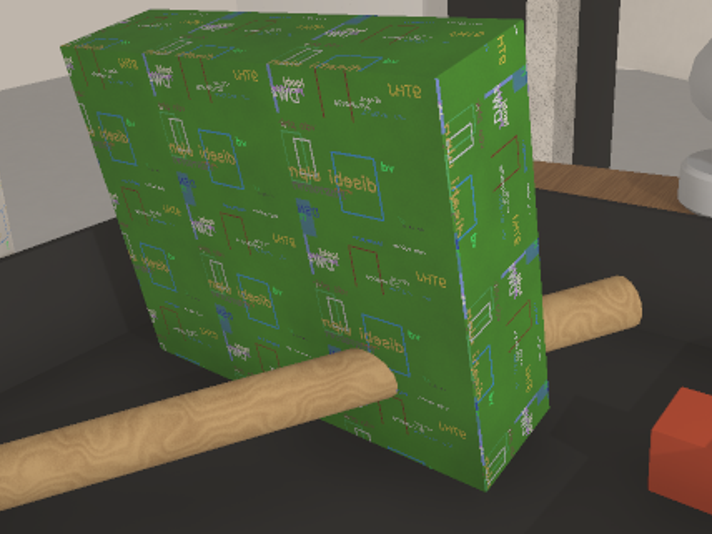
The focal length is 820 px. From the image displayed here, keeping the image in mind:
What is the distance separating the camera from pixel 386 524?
0.34m

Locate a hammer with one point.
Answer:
(153, 440)

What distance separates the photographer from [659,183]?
2.407 ft

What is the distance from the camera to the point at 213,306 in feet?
1.38

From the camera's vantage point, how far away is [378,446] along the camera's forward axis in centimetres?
39.0

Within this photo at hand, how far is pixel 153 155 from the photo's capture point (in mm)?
384

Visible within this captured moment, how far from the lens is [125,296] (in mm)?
498

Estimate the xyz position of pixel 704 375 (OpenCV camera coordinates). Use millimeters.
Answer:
(178, 55, 438)

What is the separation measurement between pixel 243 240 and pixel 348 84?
0.11 meters

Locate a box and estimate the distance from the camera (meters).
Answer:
(335,208), 0.324 meters

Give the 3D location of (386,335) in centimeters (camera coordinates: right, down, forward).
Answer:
(1.2, 2.8, 34.5)

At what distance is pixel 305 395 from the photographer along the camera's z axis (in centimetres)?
34.6

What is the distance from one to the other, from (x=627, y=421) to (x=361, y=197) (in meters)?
0.18

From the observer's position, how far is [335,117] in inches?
11.72
